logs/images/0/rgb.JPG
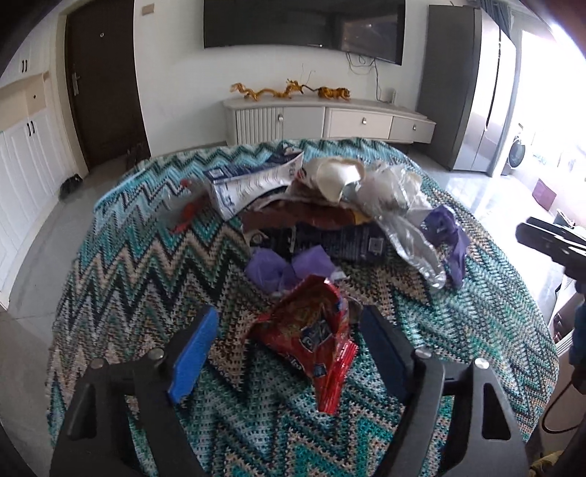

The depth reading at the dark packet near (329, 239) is 20cm.
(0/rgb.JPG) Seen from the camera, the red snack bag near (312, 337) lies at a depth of 12cm.
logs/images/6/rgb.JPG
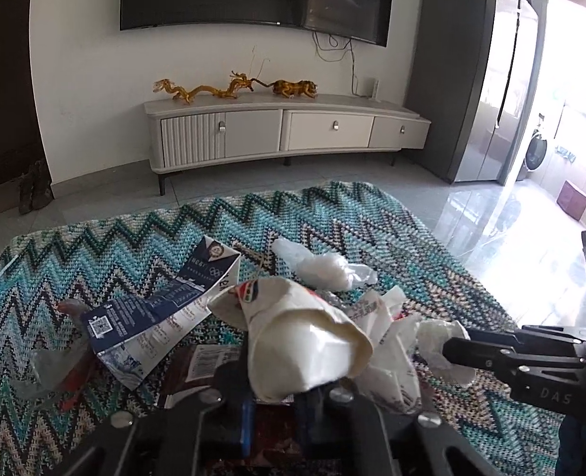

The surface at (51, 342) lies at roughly 17cm from the camera.
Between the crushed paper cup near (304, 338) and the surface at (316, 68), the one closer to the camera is the crushed paper cup near (304, 338).
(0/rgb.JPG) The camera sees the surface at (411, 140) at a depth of 164cm.
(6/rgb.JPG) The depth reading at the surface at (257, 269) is 28cm.
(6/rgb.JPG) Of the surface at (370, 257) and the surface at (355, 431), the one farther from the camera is the surface at (370, 257).
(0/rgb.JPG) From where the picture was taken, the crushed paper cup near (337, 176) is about 16cm away.
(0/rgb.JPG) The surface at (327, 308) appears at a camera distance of 11cm.
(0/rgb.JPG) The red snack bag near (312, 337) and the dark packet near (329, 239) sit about 11cm from each other.
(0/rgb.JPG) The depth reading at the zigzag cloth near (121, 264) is 19cm.
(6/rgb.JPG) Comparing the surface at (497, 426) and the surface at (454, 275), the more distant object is the surface at (454, 275).
